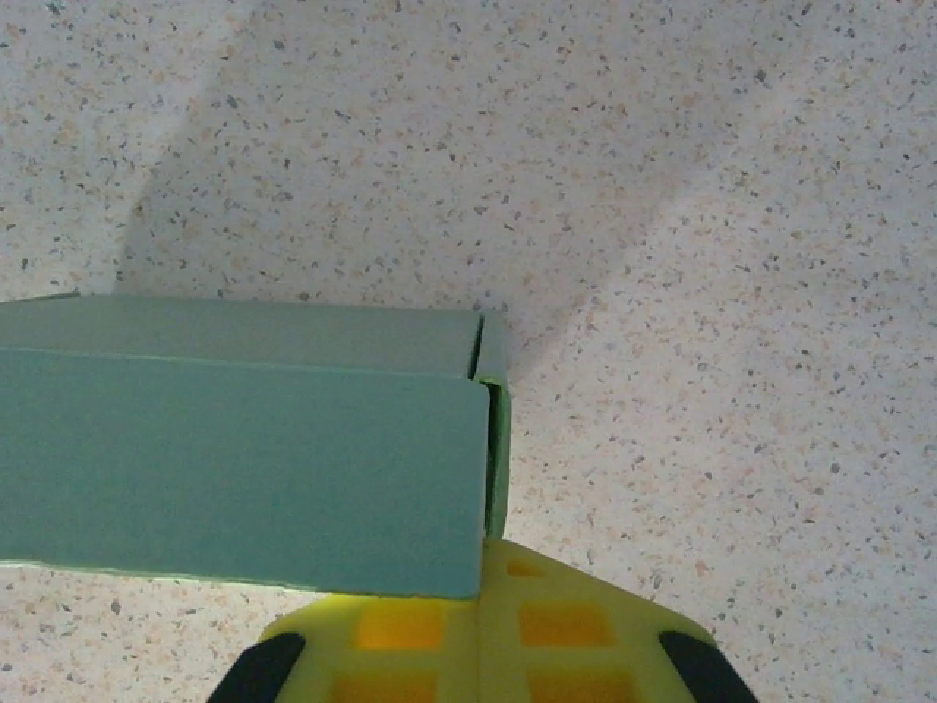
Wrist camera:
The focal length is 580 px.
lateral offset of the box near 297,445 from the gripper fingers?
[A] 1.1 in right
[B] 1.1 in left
B

